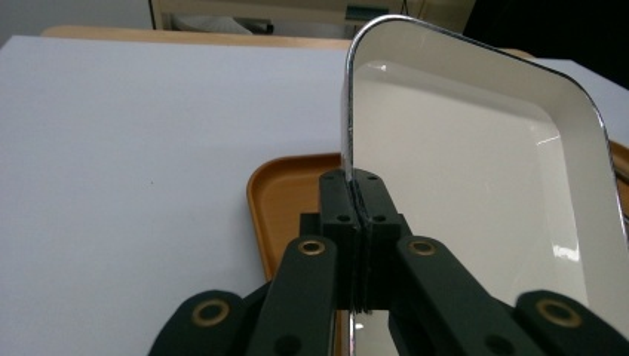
**Hey, which is nearer the camera, point (71, 304) or point (425, 260)? Return JSON.**
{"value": "point (425, 260)"}

**Let me know the depth of point (128, 123). (Unit: centimeters) No need to be exact. Return JSON.**
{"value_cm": 25}

**Tell me the distance between point (331, 122) and point (425, 260). (Unit: centimeters) No need to be exact. Return JSON.**
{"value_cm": 24}

**distance from camera to point (334, 165)? (Unit: centimeters) No need to be exact. Return JSON.**
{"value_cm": 24}

**Which one is deeper in the image, point (223, 193) or point (331, 122)? Return JSON.**
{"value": "point (331, 122)"}

**Estimate how far from the lens point (374, 116) is. (Unit: centimeters) No need to be exact. Return JSON.**
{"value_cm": 17}

